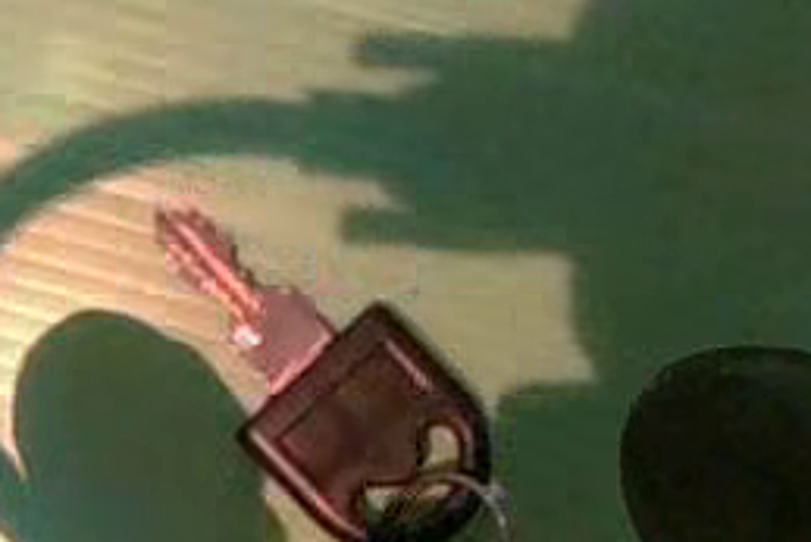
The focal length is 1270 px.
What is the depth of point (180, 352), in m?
0.137
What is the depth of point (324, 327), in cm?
13.5
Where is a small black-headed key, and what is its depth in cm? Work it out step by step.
Position in the image: (352, 421)
Endpoints: (158, 211), (462, 527)
Apparent size = sqrt((462 - 158)**2 + (527 - 211)**2) = 438 px
Actual size ~ 4.7 cm
Depth = focal length * actual size / apparent size = 1270 * 4.7 / 438 = 13.6 cm
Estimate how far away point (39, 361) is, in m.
0.138
